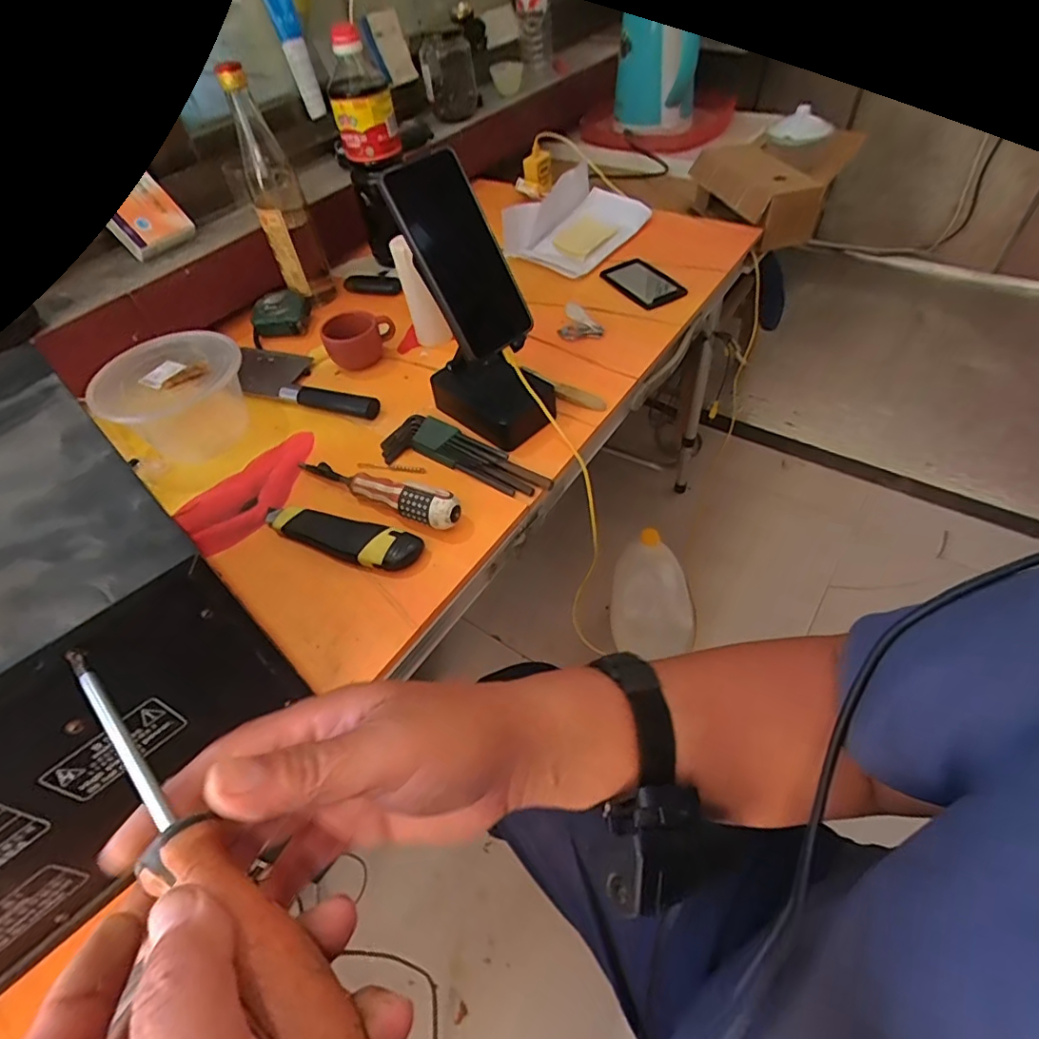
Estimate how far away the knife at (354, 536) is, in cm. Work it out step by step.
Edges: (265, 521), (420, 556)
Real span across the line of sight ≈ 14.1 cm
Apparent span = √((420 - 265)² + (556 - 521)²) = 159 px
Focal length ≈ 560 px
Depth = focal length · real span / apparent span = 560 · 14.1 / 159 = 49.7 cm
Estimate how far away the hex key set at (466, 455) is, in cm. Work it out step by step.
Edges: (383, 439), (552, 484)
Real span across the line of sight ≈ 17.3 cm
Apparent span = √((552 - 383)² + (484 - 439)²) = 175 px
Depth = focal length · real span / apparent span = 560 · 17.3 / 175 = 55.4 cm
